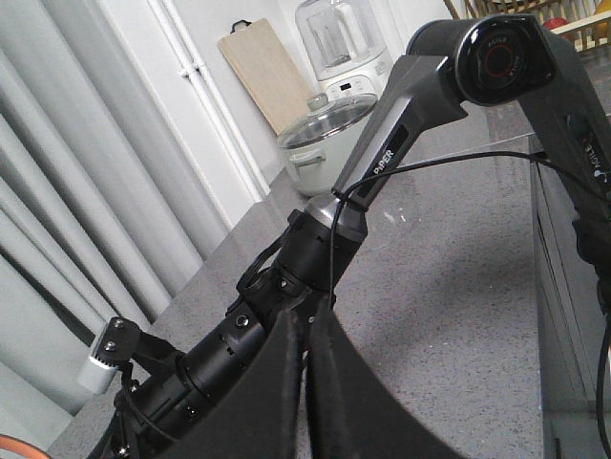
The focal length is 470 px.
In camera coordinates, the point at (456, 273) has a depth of 0.60 m.
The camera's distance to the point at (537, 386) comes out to 0.42 m.
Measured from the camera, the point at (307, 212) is 0.39 m away.
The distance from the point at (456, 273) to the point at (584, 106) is 0.28 m.
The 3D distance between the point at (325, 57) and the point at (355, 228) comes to 1.01 m.
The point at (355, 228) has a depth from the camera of 0.38 m.
